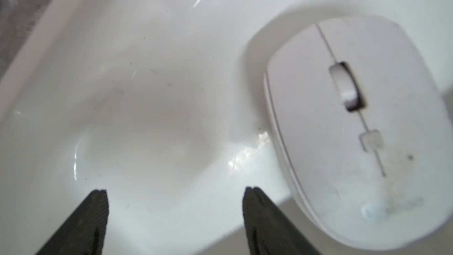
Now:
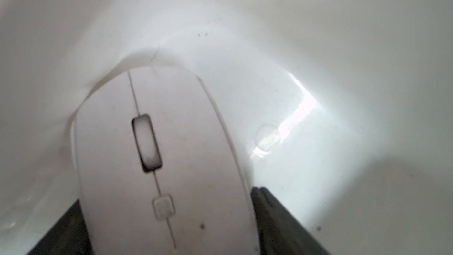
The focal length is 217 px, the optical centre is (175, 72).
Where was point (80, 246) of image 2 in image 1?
on the gripper
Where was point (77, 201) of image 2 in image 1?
on the gripper
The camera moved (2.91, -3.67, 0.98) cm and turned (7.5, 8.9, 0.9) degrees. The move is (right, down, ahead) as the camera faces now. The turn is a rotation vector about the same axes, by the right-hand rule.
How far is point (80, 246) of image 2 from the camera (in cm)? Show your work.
In image 1: it moves with the camera, so can't triangulate
Depth ~ 7.3 cm
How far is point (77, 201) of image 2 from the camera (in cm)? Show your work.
In image 1: it moves with the camera, so can't triangulate
Depth ~ 8.1 cm
